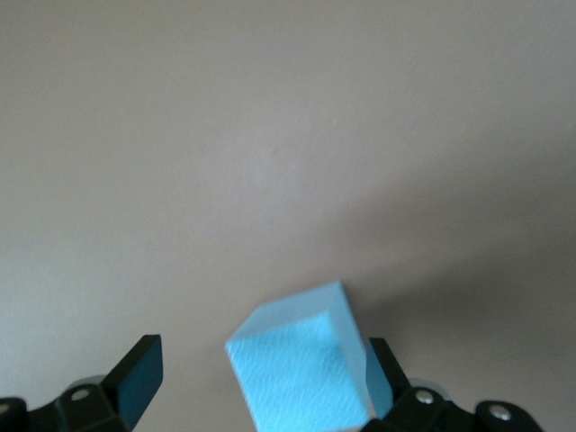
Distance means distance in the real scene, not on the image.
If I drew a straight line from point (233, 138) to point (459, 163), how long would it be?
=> 5.6 in
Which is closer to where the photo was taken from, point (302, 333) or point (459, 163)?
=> Point (302, 333)
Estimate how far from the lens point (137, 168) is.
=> 10.0 in
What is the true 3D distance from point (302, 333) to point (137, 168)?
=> 6.8 in
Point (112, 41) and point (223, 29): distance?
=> 3.4 in
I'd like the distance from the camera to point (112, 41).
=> 9.8 in
